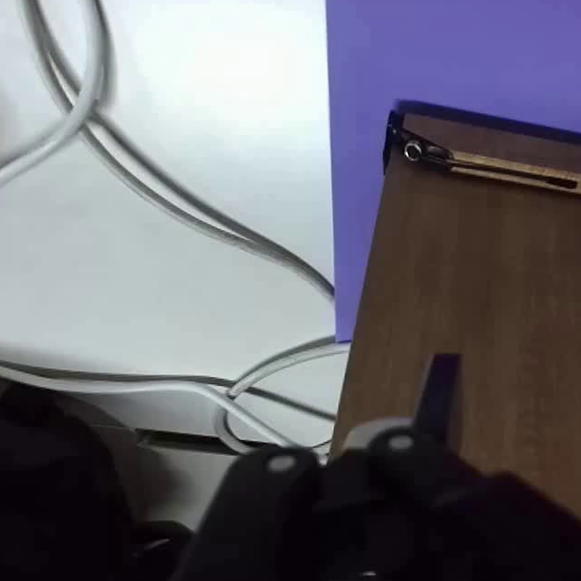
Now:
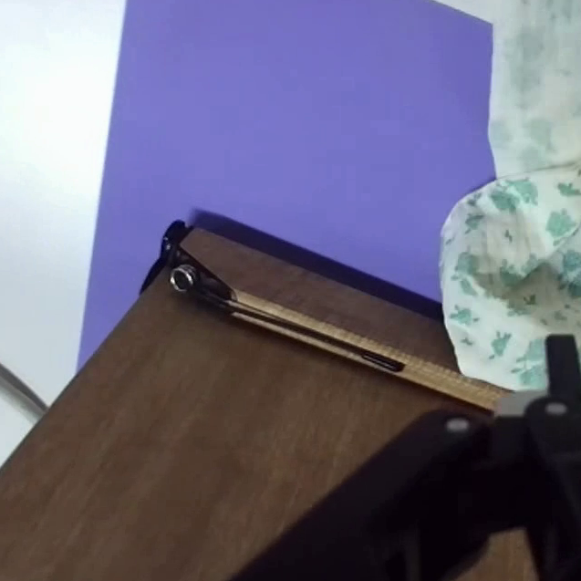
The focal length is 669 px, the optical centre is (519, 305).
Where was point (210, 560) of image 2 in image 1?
[501, 320]
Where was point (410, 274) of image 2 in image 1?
[562, 117]
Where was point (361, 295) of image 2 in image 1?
[532, 140]
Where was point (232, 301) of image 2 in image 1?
[450, 159]
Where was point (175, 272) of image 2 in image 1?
[407, 147]
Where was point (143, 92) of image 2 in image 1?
[348, 18]
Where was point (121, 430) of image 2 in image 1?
[417, 255]
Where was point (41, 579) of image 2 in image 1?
[416, 340]
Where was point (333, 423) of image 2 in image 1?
[541, 231]
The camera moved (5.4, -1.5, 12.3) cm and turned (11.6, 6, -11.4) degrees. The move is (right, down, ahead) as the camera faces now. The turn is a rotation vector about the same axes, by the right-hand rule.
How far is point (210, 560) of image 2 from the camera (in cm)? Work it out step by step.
Match in image 1: (501, 320)
Lens distortion: small
Without the rotation = (501, 320) rotated by (-11.6, -6, 11.4) degrees = (413, 447)
Shift in x = 413 - 210 = 203 px
Pixels from centre = 413 - 519 = -106 px
Depth = (focal length · move right - pixels from centre · move ahead) / shift = (669 · 5.4 - (-106) · 12.3) / 203 = (3612.6 - (-1303.8)) / 203 = 4916.4 / 203 = 24.2 cm
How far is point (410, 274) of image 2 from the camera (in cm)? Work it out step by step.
Match in image 1: (562, 117)
Lens distortion: small
Without the rotation = (562, 117) rotated by (-11.6, -6, 11.4) degrees = (514, 262)
Shift in x = 514 - 410 = 104 px
Pixels from centre = 514 - 519 = -5 px
Depth = (focal length · move right - pixels from centre · move ahead) / shift = (669 · 5.4 - (-5) · 12.3) / 104 = (3612.6 - (-61.5)) / 104 = 3674.1 / 104 = 35.3 cm
